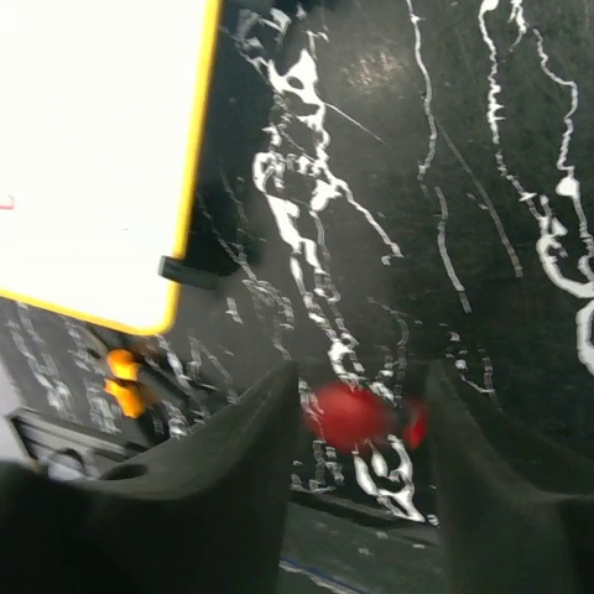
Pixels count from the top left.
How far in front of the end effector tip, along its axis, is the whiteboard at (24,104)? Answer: 146 mm
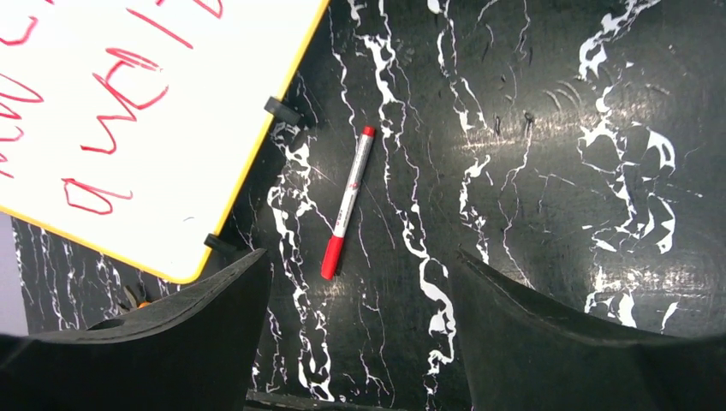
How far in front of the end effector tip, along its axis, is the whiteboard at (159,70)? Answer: 214 mm
